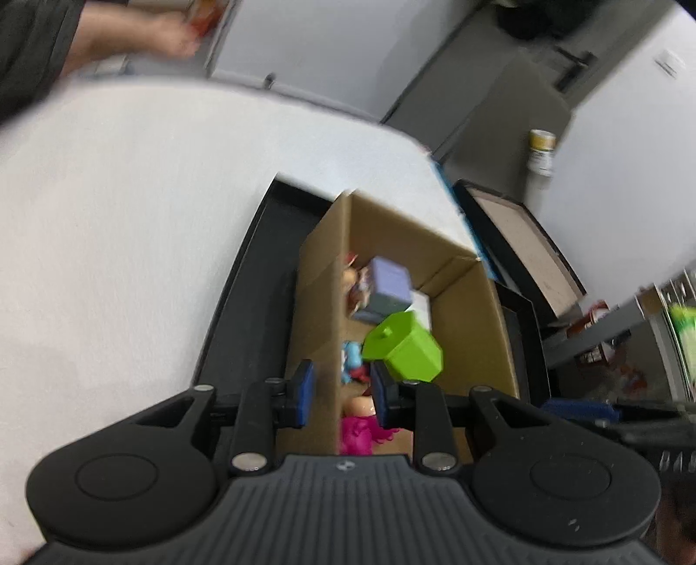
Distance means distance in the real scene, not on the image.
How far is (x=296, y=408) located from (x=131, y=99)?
0.463 meters

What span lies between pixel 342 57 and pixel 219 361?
1.463 m

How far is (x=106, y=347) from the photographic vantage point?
0.187 m

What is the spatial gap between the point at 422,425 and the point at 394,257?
234mm

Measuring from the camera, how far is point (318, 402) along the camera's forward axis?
15.6 cm

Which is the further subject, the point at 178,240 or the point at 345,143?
the point at 345,143

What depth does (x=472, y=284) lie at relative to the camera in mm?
297

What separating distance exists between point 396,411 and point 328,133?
474 millimetres

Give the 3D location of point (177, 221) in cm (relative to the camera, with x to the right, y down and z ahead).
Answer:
(-15.6, -6.5, 27.1)

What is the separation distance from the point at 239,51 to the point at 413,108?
849 mm

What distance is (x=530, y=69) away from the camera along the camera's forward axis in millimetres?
569

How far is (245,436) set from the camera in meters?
0.069

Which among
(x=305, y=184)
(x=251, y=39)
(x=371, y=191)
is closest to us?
(x=305, y=184)

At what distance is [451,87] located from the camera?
116.0 centimetres

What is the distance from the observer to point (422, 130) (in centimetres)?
132.0

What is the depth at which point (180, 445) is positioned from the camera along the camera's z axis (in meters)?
0.061

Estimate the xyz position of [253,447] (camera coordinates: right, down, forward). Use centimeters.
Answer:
(-2.1, 3.5, 6.6)

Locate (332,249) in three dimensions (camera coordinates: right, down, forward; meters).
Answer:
(-0.009, -0.028, 0.219)

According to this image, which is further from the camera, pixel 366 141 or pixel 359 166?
pixel 366 141

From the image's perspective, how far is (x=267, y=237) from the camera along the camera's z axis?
1.033 feet

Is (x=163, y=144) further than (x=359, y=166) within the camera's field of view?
No

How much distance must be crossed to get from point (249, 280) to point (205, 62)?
1.559 m

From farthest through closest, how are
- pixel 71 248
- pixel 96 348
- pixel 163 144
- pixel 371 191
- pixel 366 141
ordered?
pixel 366 141
pixel 371 191
pixel 163 144
pixel 71 248
pixel 96 348
